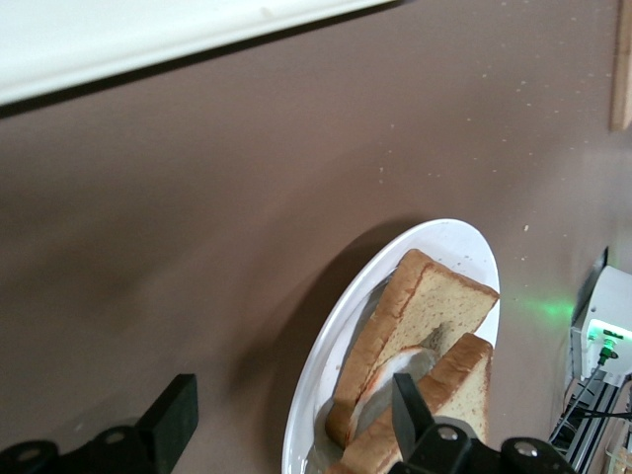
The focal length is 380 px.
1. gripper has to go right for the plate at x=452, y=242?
Yes
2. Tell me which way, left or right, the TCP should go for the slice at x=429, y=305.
Right
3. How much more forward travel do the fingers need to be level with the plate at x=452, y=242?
Approximately 9.7cm
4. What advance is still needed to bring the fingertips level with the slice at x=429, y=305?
Approximately 7.2cm
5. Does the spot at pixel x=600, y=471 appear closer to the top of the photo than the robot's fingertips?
No
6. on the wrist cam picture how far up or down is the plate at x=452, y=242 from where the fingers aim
5.3cm up
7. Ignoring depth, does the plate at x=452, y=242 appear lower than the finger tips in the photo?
No
